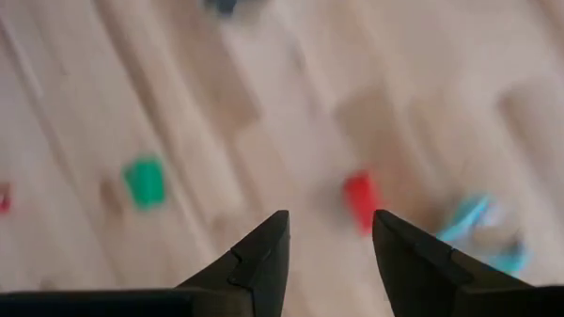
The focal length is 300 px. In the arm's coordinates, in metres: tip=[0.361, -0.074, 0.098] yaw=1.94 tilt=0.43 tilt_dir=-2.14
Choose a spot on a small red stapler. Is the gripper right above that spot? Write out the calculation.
Small red stapler: at (359, 198)
Where the gripper would land: (358, 197)
Gap right in the picture ≈ 0.001 m
Gap up in the picture ≈ -0.001 m
Picture right, in the arm's axes = (cos(yaw), sin(yaw)) = (cos(1.94), sin(1.94)) = (-0.361, 0.933)
Picture up, in the arm's axes = (-sin(yaw), cos(yaw)) = (-0.933, -0.361)
Move = gap right × picture right + gap up × picture up = 0.001 × (-0.361, 0.933) + (-0.001) × (-0.933, -0.361) = (0.001, 0.001) m
Target = tip + move = (0.361, -0.074) + (0.001, 0.001) = (0.362, -0.073) m
Distance to move = √(0.001² + 0.001²) = 0.001 m
Lined up (within 0.02 m)? 0.001 < 0.02, so yes
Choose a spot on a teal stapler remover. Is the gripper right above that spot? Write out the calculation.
Teal stapler remover: at (463, 220)
Where the gripper would land: (358, 197)
Gap right in the picture ≈ 0.064 m
Gap up in the picture ≈ -0.014 m
Picture right, in the arm's axes = (cos(yaw), sin(yaw)) = (cos(1.94), sin(1.94)) = (-0.361, 0.933)
Picture up, in the arm's axes = (-sin(yaw), cos(yaw)) = (-0.933, -0.361)
Move = gap right × picture right + gap up × picture up = 0.064 × (-0.361, 0.933) + (-0.014) × (-0.933, -0.361) = (-0.010, 0.065) m
Target = tip + move = (0.361, -0.074) + (-0.010, 0.065) = (0.351, -0.009) m
Distance to move = √((-0.010)² + 0.065²) = 0.066 m
Lined up (within 0.02 m)? 0.066 ≥ 0.02, so no
